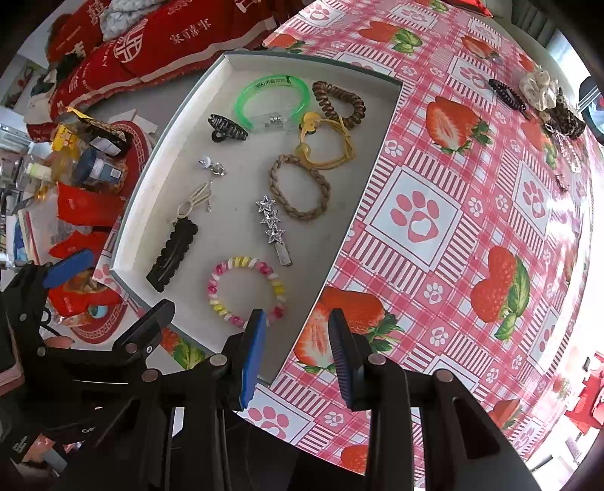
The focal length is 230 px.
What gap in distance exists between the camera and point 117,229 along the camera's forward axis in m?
0.21

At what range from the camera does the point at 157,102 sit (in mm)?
899

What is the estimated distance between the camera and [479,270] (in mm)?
166

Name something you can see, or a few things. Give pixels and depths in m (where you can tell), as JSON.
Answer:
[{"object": "scrunchie", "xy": [540, 93]}, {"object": "pastel bead bracelet", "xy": [245, 291]}, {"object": "green bangle", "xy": [271, 99]}, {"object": "shallow white tray", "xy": [157, 181], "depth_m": 0.215}, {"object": "strawberry cloth", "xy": [453, 226], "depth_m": 0.172}, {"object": "star clip", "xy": [271, 223], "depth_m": 0.190}]

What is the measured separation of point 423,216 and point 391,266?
2.07 inches

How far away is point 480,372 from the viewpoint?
15.7 centimetres

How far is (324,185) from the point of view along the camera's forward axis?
185 mm

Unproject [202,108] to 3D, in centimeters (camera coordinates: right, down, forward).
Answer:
(-10.9, -17.5, 21.5)

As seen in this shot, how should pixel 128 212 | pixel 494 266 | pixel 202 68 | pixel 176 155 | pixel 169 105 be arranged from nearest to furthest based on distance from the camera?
pixel 494 266, pixel 128 212, pixel 176 155, pixel 202 68, pixel 169 105

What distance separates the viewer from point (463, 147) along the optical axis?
17.1cm

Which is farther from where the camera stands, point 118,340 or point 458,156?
point 458,156

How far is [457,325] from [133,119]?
128.9cm

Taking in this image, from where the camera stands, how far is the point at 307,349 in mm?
192

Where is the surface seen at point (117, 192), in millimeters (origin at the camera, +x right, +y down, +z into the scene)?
(-483, -176, 474)

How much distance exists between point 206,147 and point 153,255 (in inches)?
5.04

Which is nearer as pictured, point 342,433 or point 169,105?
point 342,433

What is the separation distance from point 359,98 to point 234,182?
144 millimetres

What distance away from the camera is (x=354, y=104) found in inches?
6.87
